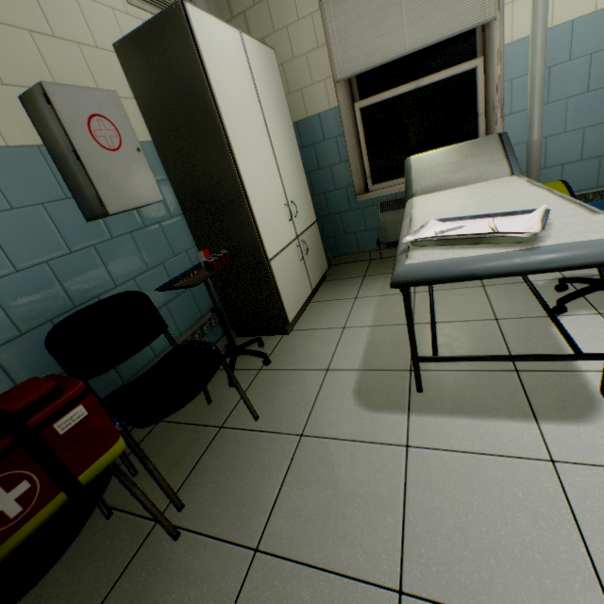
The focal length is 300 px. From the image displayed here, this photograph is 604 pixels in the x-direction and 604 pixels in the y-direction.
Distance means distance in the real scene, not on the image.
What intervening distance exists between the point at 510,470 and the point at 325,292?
2140mm

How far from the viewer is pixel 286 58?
9.53 ft

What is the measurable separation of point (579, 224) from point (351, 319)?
1508 millimetres

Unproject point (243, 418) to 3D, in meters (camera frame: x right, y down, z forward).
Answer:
(-0.33, 0.66, 1.72)

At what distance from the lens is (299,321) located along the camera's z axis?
2.62 meters

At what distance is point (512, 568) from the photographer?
34.2 inches

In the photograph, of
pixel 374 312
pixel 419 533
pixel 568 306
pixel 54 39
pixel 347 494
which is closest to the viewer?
pixel 419 533

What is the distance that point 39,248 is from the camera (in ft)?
4.65

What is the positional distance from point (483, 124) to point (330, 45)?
1.55 meters

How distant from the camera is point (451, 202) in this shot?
6.27 ft

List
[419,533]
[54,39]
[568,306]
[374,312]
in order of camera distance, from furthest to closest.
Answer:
[374,312], [568,306], [54,39], [419,533]

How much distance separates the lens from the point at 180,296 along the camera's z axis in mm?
2170

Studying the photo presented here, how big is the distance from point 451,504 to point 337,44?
3428 mm

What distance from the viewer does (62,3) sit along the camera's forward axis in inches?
63.4

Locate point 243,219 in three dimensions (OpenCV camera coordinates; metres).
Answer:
(-0.41, -0.57, 2.08)

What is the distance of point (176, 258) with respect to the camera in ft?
7.09

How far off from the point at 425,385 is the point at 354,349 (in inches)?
21.7

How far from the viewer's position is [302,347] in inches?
87.7

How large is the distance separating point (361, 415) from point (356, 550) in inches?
22.8

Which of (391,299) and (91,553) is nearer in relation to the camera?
(91,553)

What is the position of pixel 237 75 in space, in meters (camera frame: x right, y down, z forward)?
(-0.43, -1.50, 2.01)

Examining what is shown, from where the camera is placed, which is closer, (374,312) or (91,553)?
(91,553)

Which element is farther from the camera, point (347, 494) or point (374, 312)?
point (374, 312)
